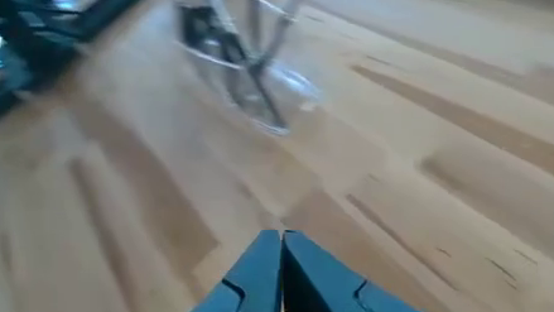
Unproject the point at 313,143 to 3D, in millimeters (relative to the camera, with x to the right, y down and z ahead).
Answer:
(28, -10, 330)

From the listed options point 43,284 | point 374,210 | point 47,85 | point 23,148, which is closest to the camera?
point 374,210

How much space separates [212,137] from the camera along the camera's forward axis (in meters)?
0.379

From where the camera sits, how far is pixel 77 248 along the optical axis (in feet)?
1.177

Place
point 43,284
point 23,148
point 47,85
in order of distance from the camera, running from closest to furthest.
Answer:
1. point 43,284
2. point 23,148
3. point 47,85

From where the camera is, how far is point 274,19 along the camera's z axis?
0.451m

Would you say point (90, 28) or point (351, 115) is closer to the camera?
point (351, 115)

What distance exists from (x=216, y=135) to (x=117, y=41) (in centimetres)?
29.3

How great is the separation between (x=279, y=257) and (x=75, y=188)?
1.272 ft

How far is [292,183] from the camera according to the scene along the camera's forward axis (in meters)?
0.314

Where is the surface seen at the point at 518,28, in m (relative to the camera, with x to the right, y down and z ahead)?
(0.179, -0.095, 0.324)

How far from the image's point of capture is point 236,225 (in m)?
0.310

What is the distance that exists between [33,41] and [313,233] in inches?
19.93

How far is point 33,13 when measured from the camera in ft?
1.807

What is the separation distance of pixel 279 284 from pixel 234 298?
0.035 feet

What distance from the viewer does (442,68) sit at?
32.7 centimetres

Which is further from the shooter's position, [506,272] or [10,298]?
[10,298]

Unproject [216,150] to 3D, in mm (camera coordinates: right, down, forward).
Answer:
(-55, -4, 366)

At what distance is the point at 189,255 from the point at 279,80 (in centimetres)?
18.1

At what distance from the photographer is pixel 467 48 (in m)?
0.330

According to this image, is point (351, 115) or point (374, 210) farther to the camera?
point (351, 115)

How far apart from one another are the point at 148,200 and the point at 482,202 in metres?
0.263

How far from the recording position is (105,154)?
0.425 metres
